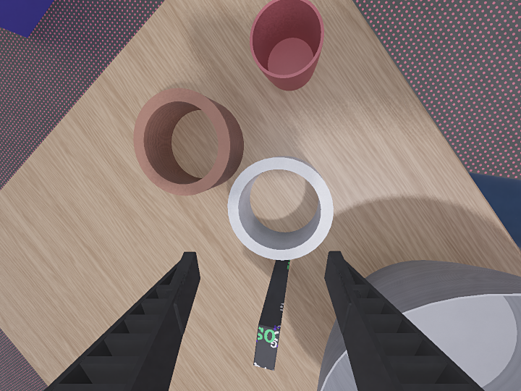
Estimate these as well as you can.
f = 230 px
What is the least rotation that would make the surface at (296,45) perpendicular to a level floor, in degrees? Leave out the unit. 90
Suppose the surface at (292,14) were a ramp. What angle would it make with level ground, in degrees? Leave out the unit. 87
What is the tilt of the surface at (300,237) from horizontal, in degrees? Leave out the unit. 90
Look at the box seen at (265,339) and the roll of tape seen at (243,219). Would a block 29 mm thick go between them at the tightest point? nope
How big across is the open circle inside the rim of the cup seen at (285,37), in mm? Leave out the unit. 51
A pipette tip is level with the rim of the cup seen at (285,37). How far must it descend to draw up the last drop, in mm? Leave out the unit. 53
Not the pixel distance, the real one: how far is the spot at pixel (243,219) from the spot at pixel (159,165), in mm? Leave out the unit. 103
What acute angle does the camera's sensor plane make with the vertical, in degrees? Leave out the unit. 74
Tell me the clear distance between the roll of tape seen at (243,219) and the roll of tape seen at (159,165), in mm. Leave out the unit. 13
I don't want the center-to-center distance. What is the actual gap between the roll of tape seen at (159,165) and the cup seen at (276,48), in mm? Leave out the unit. 48
